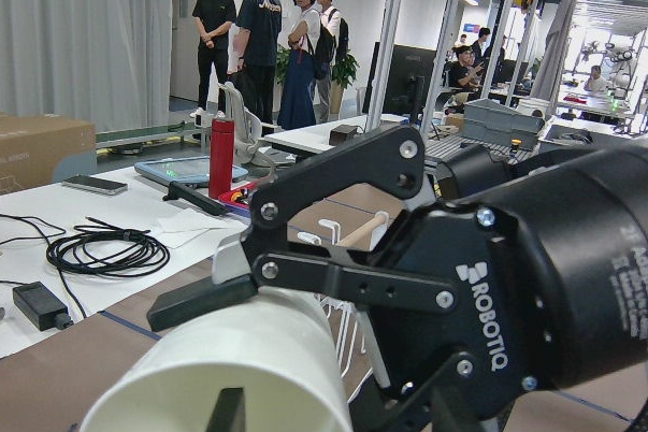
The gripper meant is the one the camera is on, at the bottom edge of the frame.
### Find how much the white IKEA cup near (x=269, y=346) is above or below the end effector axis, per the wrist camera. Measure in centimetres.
3.0 up

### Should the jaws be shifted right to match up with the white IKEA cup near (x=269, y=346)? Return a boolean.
false

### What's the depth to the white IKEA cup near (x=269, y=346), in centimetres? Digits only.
13.4

